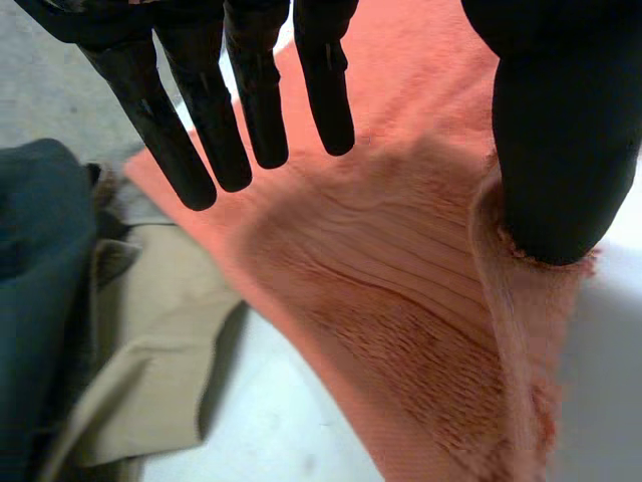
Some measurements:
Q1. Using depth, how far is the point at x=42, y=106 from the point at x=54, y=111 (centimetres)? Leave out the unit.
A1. 1.4

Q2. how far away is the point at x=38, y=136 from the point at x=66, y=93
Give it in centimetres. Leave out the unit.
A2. 7.1

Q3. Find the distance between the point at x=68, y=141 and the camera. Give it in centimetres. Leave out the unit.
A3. 57.2

